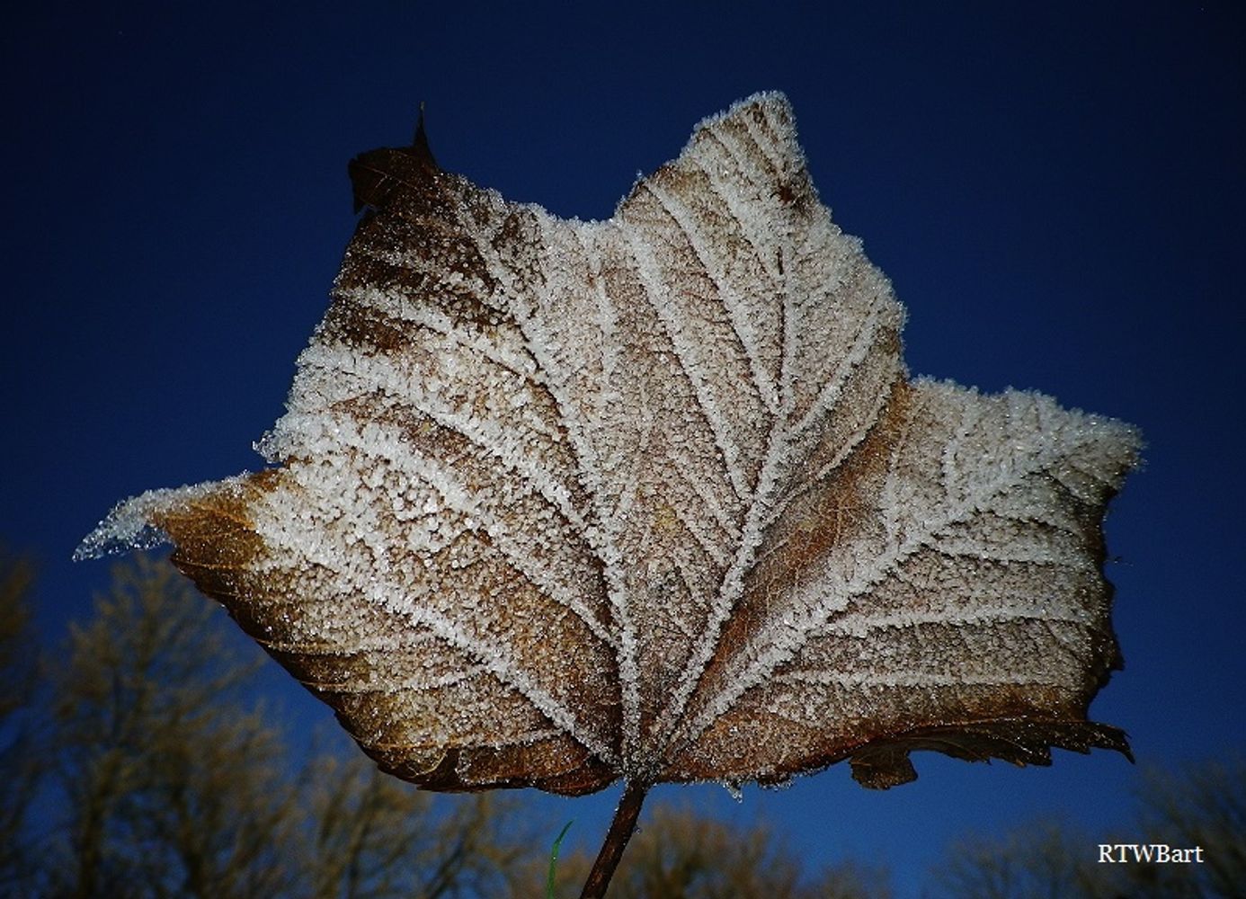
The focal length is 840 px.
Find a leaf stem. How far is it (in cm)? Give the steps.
Position in the image: (616, 841)
Endpoints: (590, 898), (641, 783)
Size in pixels = √((641 - 590)² + (898 - 783)²) = 126 px
True size ≈ 1.5 cm
Depth = focal length × true size / size in pixels = 840 × 1.5 / 126 = 10.0 cm
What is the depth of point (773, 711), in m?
0.113
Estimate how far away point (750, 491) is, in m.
0.116
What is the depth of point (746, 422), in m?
0.117
